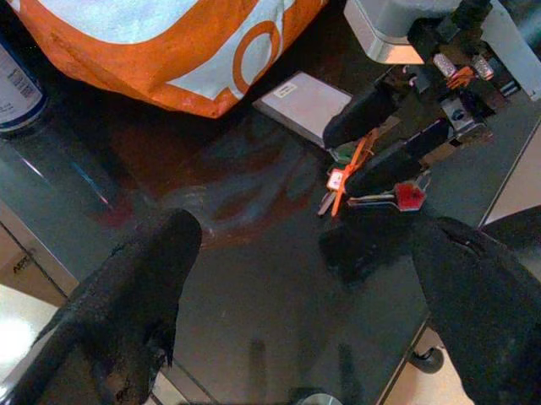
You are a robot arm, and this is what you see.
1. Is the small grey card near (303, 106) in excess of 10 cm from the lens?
Yes.
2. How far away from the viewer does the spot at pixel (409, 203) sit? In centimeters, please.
Approximately 22.6 cm.
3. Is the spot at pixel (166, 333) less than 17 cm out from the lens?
Yes.
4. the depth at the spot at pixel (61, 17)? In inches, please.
Approximately 8.1 in.
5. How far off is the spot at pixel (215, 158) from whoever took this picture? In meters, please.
Approximately 0.262 m.
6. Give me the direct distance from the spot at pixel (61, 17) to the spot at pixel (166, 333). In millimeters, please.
Approximately 218 mm.
